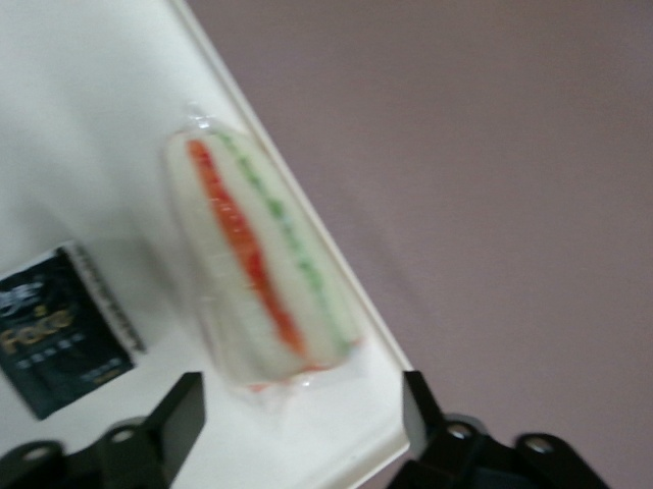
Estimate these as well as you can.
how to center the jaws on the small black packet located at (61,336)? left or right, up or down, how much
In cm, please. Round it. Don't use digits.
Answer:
Twelve centimetres left; zero centimetres up.
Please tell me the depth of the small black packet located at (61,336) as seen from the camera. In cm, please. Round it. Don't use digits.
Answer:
Nineteen centimetres.
